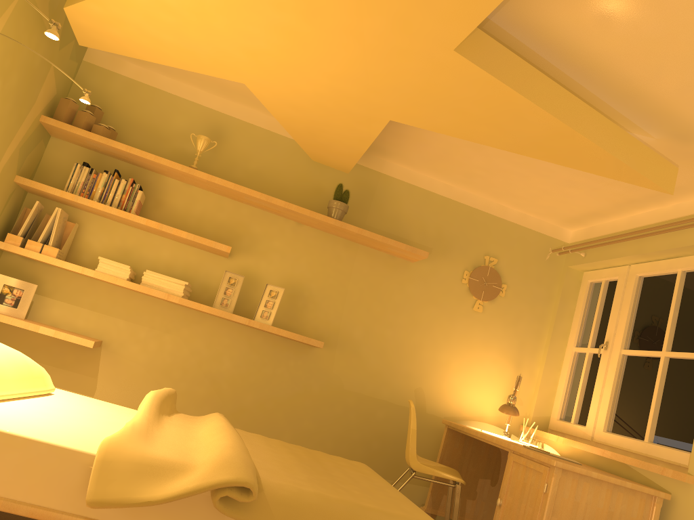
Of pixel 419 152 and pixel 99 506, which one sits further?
pixel 419 152

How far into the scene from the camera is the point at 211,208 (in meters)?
4.12

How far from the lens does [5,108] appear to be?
10.3 ft

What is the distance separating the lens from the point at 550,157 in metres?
3.04

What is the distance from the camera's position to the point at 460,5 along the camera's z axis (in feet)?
6.91

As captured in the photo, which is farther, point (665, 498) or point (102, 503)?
point (665, 498)

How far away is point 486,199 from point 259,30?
250 centimetres

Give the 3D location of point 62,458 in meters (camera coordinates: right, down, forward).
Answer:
(-0.84, 0.58, 1.77)

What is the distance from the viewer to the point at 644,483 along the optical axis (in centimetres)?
324

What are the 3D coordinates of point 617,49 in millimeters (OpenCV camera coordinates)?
(1111, -868, 2472)

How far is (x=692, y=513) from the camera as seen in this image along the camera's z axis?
2.90 metres

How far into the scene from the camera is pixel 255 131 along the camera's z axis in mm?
4254

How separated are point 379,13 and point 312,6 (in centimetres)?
28

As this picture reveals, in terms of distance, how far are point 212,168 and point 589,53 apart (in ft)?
8.34

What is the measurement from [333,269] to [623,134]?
2102 millimetres

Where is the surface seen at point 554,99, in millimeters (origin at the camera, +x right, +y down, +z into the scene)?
(917, -710, 2653)

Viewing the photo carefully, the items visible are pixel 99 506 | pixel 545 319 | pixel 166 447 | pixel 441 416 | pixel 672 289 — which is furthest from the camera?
pixel 545 319

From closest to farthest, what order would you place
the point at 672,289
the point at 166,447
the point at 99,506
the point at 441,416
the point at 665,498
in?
the point at 99,506 → the point at 166,447 → the point at 665,498 → the point at 672,289 → the point at 441,416

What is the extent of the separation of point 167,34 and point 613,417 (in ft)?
11.4

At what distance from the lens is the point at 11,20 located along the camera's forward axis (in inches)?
113

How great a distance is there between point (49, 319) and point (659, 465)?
147 inches

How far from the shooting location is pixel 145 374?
12.8 ft

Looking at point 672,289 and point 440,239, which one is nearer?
point 672,289
